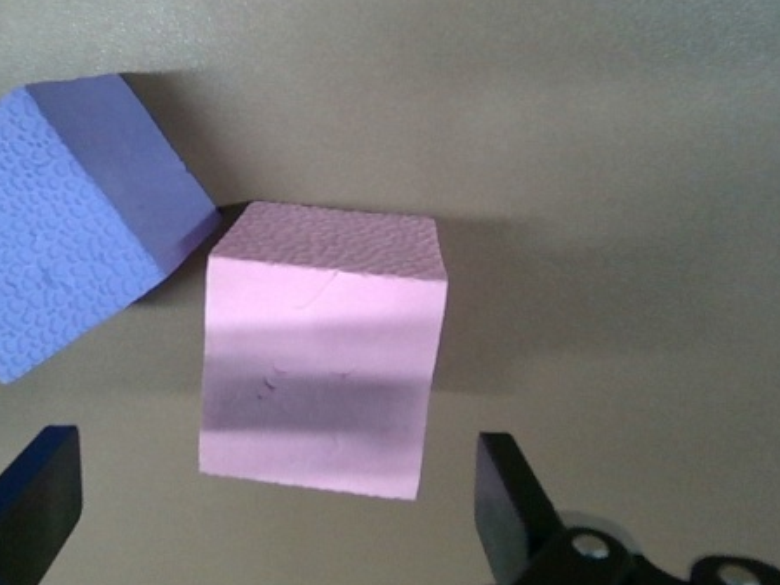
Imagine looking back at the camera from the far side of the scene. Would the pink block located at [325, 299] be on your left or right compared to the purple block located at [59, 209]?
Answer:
left
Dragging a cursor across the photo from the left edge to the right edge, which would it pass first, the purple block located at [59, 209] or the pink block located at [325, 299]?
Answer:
the purple block
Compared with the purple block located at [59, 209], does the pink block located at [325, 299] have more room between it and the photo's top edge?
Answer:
yes
